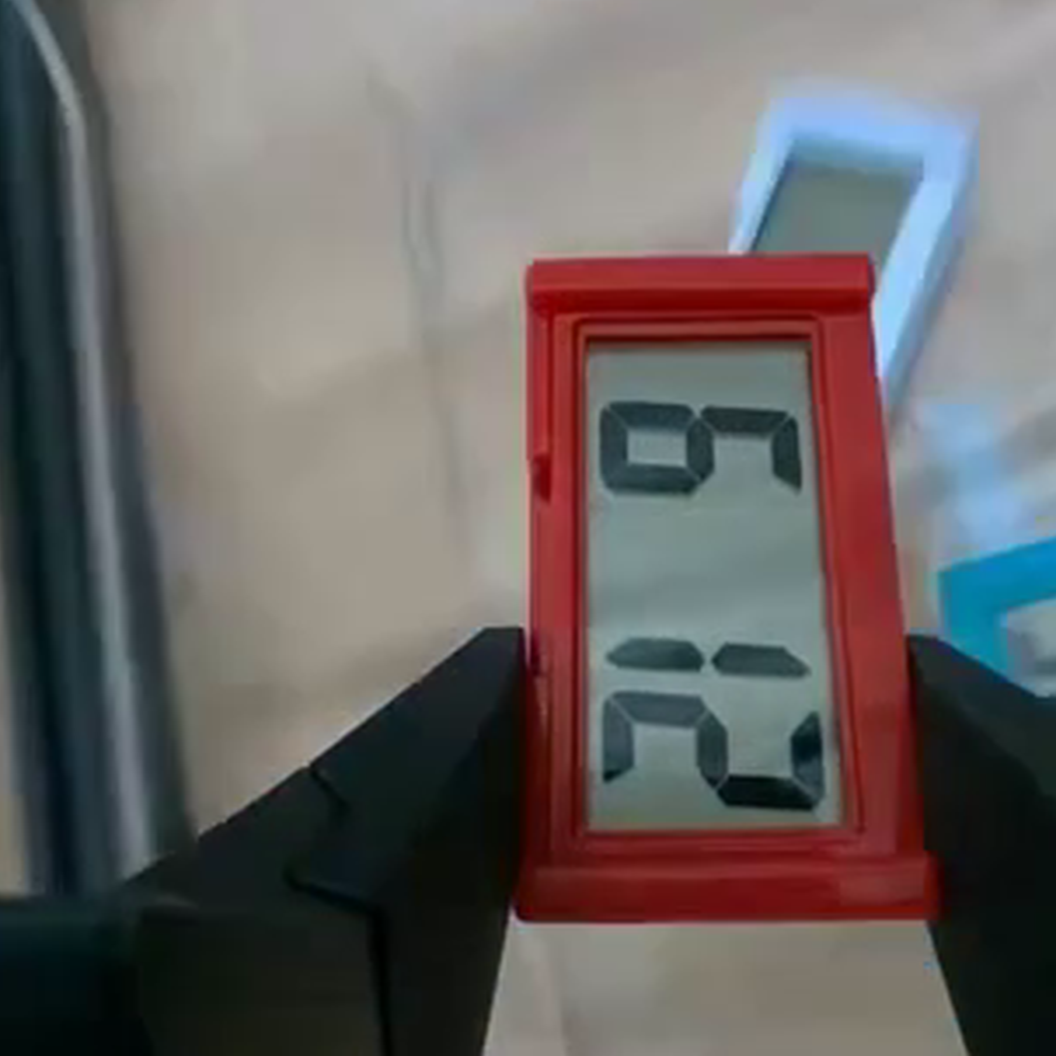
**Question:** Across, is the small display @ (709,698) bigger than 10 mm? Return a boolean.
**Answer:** true

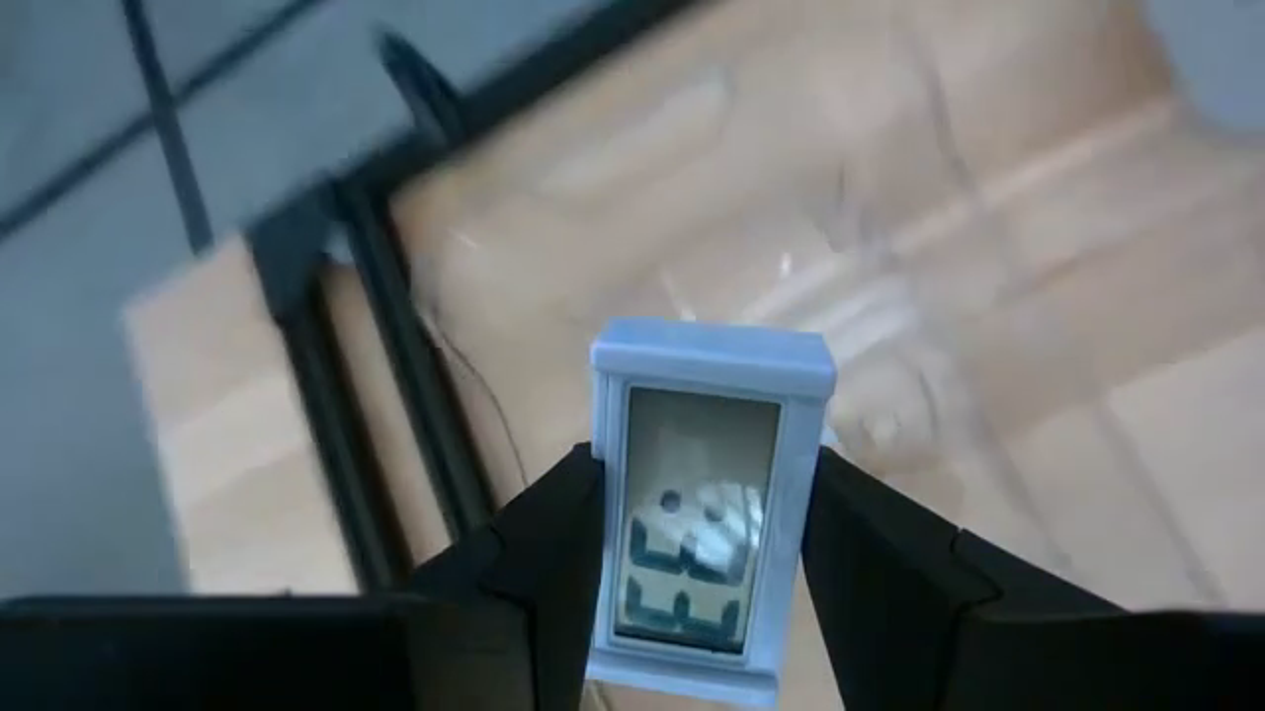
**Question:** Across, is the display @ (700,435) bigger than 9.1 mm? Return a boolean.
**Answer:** true

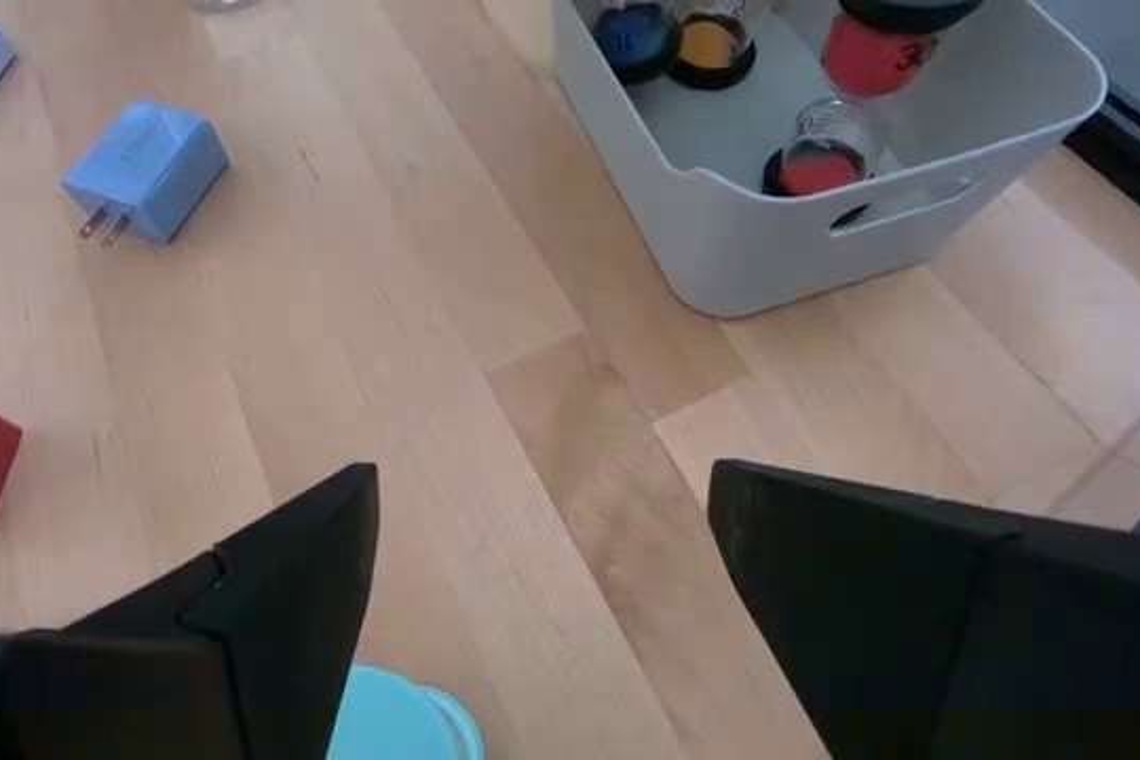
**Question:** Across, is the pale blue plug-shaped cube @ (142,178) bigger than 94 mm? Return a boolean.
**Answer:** false

